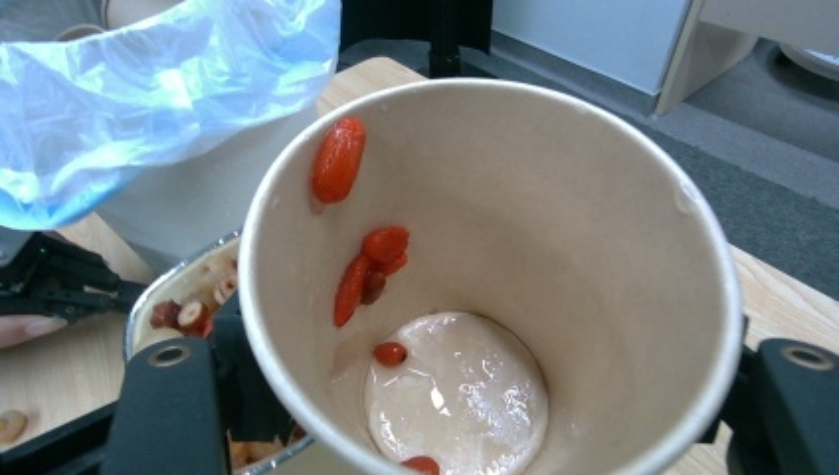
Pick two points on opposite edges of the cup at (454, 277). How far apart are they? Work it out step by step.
Actual size ≈ 7.8 cm
Edge pixels: (240, 277), (737, 277)
Size in pixels = 737 - 240 = 497 px
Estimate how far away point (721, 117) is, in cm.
143.2
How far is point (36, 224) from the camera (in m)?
0.23
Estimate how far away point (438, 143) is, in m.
0.10
